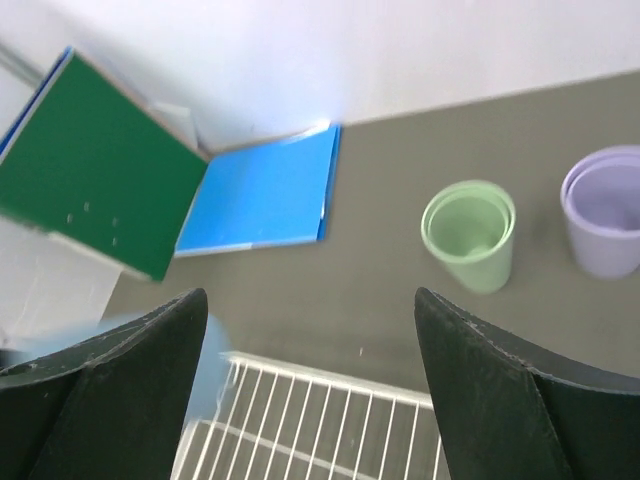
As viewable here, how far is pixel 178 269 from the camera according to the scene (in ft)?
2.473

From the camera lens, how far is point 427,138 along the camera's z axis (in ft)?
2.013

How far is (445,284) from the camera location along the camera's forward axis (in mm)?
495

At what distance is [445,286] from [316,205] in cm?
24.8

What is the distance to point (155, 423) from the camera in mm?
100

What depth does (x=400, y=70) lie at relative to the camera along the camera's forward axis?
1.924 feet

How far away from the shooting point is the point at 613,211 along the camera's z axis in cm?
39.9

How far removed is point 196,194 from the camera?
82.9 cm

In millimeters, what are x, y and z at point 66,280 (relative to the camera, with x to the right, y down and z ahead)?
(-528, 77, 808)

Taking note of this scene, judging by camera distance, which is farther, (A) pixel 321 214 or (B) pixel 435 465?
(A) pixel 321 214

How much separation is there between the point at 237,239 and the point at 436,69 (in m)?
0.421

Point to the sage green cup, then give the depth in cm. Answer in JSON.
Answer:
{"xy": [468, 235], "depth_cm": 46.9}

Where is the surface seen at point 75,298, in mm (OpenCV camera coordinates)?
(-518, 117, 823)

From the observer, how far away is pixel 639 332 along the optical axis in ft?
1.249

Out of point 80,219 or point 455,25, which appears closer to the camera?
point 455,25

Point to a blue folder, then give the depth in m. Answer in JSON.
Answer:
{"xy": [265, 190], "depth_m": 0.720}

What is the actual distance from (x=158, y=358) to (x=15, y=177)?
2.038 feet

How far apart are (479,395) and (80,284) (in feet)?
3.028

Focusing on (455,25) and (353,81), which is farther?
(353,81)
